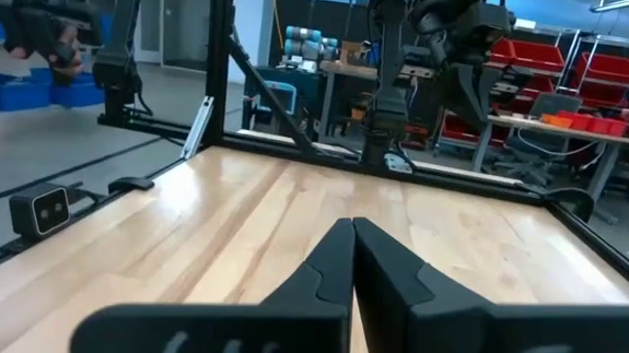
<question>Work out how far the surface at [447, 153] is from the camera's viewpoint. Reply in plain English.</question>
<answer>That's 4.18 m.</answer>
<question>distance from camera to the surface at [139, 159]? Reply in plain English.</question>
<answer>Looks like 3.10 m.</answer>
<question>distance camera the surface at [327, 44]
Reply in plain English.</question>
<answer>I'd say 3.03 m.</answer>
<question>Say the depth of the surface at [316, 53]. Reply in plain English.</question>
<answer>I'd say 2.76 m.</answer>
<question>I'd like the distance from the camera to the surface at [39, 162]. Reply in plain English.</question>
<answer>That's 2.68 m.</answer>
